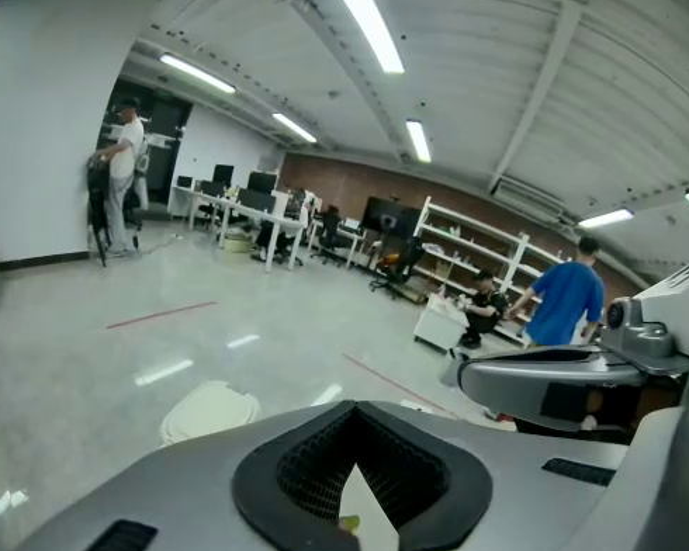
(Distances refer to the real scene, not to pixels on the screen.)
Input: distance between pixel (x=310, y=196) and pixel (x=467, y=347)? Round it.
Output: About 3.4 m
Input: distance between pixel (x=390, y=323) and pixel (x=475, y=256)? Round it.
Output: About 2.8 m
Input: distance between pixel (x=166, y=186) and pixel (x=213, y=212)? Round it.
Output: About 1.4 m
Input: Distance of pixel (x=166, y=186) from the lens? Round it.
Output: About 3.9 m
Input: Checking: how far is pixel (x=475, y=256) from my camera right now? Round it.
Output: About 4.0 m
